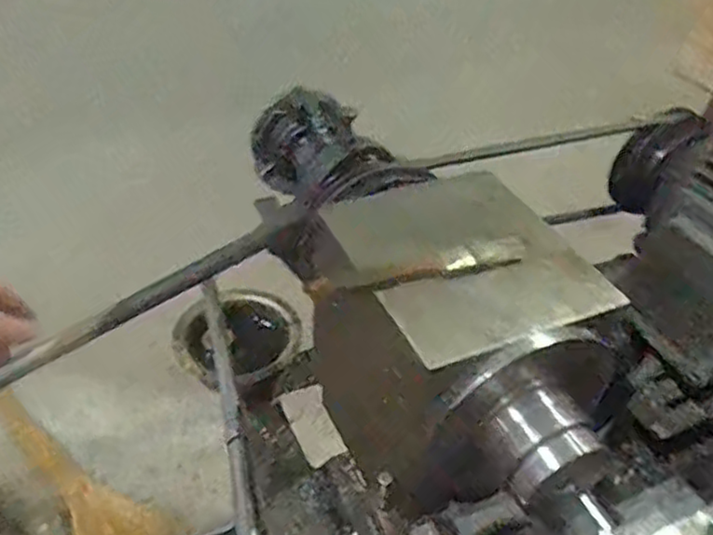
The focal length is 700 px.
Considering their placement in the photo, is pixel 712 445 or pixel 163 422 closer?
pixel 712 445

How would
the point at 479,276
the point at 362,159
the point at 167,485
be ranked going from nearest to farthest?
1. the point at 479,276
2. the point at 362,159
3. the point at 167,485

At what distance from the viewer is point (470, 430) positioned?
55.9cm

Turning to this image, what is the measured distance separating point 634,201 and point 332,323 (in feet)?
1.307

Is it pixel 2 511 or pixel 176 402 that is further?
pixel 176 402

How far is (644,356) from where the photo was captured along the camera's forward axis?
69.7 cm

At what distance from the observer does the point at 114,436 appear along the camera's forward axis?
5.149ft

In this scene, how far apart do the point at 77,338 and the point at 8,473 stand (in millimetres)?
1095

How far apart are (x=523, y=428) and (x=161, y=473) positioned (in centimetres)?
126.8

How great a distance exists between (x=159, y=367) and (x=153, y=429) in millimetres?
141

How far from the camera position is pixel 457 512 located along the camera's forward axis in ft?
1.821

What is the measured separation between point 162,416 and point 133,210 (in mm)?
501

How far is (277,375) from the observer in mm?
765

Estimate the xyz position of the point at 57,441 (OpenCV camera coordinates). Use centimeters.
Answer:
(-64.5, 37.5, 151.3)

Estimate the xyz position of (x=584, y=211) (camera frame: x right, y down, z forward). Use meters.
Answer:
(0.263, -0.065, 0.810)

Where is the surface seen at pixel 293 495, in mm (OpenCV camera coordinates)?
(-63, 228, 702)

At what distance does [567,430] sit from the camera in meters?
0.445

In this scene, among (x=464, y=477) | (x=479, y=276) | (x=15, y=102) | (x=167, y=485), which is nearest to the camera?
(x=479, y=276)

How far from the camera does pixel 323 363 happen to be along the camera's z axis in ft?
2.088

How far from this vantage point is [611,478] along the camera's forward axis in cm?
70.8

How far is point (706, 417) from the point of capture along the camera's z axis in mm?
680

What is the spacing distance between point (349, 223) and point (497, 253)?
110mm

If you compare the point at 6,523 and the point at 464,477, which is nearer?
the point at 464,477
